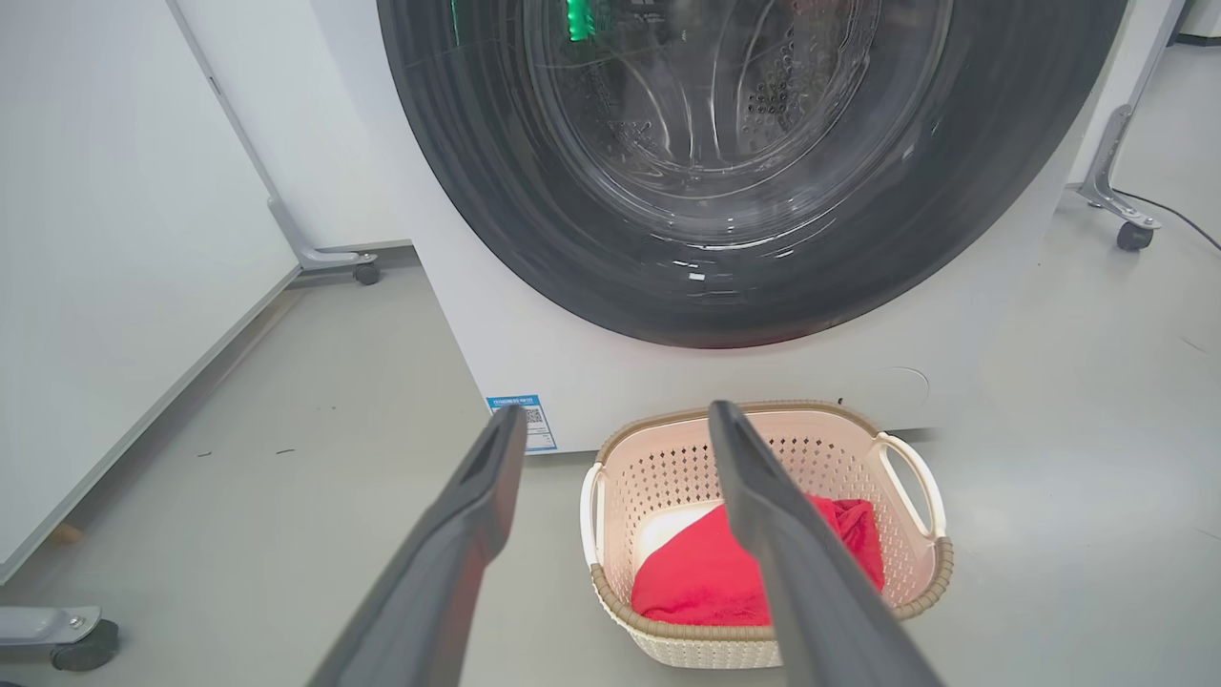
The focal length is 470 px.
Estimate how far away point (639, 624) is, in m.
0.32
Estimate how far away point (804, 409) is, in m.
0.45
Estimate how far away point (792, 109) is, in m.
0.37
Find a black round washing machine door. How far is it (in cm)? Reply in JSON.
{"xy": [534, 238], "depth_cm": 37.5}
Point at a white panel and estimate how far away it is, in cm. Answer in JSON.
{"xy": [123, 238], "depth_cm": 65.4}
